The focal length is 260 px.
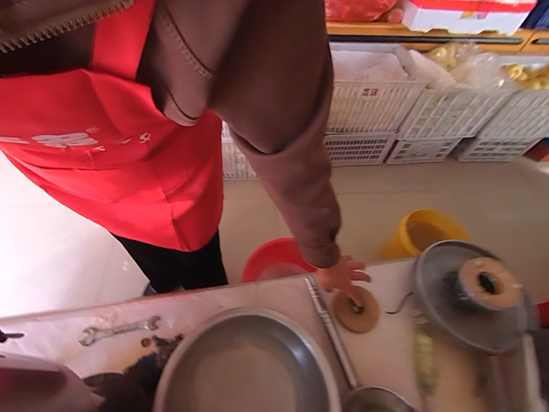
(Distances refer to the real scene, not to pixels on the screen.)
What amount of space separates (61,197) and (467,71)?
1674mm

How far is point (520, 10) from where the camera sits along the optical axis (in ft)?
3.856

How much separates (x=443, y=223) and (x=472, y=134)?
75.5cm

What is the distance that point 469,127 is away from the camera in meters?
1.496

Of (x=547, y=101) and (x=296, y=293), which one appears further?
(x=547, y=101)

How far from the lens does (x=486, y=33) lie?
4.277 ft

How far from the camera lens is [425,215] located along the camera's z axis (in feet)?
3.986

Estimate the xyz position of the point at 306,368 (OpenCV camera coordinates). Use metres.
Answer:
(0.065, 0.334, 0.539)

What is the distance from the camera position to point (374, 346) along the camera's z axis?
62.1 centimetres

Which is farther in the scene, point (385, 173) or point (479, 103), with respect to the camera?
point (385, 173)

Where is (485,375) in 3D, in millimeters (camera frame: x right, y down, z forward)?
(427, 344, 542)

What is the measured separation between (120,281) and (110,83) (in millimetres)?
1239

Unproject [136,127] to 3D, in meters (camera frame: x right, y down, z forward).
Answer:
(-0.132, -0.075, 0.244)

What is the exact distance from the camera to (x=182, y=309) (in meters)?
0.613

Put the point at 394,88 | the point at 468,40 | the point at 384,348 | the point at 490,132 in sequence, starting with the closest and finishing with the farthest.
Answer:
the point at 384,348 < the point at 394,88 < the point at 468,40 < the point at 490,132

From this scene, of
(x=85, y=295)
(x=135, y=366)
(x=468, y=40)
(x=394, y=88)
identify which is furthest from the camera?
(x=468, y=40)

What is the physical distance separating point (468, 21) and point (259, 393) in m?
1.746

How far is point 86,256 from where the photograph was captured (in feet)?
3.797

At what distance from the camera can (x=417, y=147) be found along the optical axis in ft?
5.120

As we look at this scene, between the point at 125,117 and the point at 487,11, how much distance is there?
1.682 m

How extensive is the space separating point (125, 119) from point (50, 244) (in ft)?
4.056

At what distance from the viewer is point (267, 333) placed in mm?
573

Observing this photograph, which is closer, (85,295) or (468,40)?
(85,295)
